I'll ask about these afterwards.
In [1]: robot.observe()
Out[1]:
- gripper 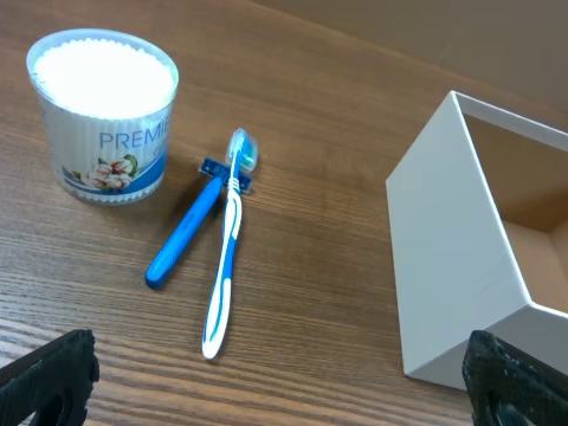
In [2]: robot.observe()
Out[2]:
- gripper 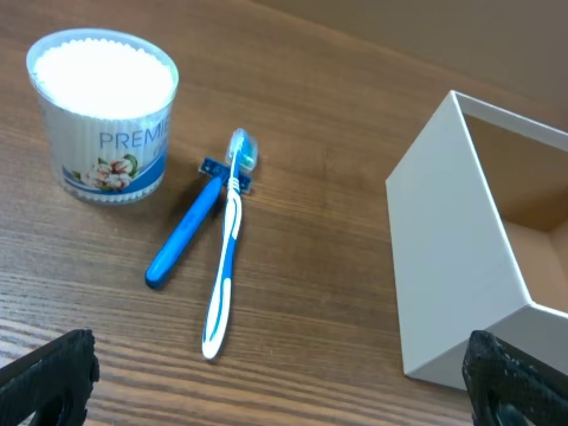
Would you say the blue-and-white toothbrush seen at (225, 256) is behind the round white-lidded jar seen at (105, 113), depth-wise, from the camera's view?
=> yes
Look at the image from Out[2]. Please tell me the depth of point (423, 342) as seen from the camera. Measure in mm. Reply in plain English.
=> Measured from the camera, point (423, 342) is 237 millimetres away.
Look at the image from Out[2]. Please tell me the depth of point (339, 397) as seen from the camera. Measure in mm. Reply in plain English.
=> The range from the camera to point (339, 397) is 224 millimetres.
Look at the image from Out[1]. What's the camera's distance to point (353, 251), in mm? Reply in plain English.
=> Point (353, 251) appears at a camera distance of 299 millimetres.
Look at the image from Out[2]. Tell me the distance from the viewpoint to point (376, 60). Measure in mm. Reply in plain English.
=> The scene depth at point (376, 60) is 541 millimetres.
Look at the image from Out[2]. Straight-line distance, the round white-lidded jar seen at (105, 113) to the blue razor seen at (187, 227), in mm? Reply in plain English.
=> Measured in 3D, the distance from the round white-lidded jar seen at (105, 113) to the blue razor seen at (187, 227) is 84 millimetres.
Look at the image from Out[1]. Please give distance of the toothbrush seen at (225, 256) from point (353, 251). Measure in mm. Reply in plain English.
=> The actual distance between the toothbrush seen at (225, 256) and point (353, 251) is close to 105 millimetres.
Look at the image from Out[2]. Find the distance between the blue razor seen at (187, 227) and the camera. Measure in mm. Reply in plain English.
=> The blue razor seen at (187, 227) appears at a camera distance of 249 millimetres.
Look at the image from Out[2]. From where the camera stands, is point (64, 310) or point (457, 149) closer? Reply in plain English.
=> Between point (457, 149) and point (64, 310), the nearer to the camera turns out to be point (64, 310).
